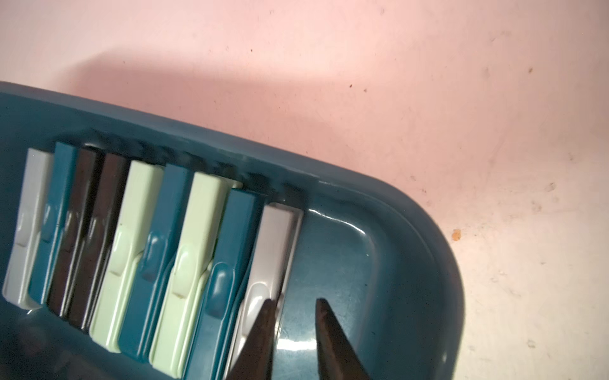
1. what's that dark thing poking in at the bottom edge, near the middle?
the gripper's black fingers
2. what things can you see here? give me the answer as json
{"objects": ["blue tray", "grey clips", "blue clips", "black clips", "light green clips", "black gripper fingers"]}
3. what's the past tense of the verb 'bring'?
the past tense of 'bring' is 'brought'.
4. What's the z-distance of point (276, 70) from the camera, in cm? Roughly is fine. Answer in a sentence.
I'd estimate 18 cm.
5. Measure point (523, 288) to the end grey plier near (273, 250), straight line. Measure in cm. Roughly is fine. Answer in a sentence.
I get 17 cm.
6. What's the distance from my viewpoint to the end grey plier near (273, 250), in cm? Roughly is fine. Tell me briefly.
Close to 14 cm.
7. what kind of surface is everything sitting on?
a pale, pinkish-white flat surface
8. If I'm looking through this camera, how far away is point (523, 288), in cm? Roughly is fine. Tell me briefly.
Roughly 14 cm from the viewpoint.
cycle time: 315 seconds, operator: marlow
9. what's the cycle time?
315 seconds
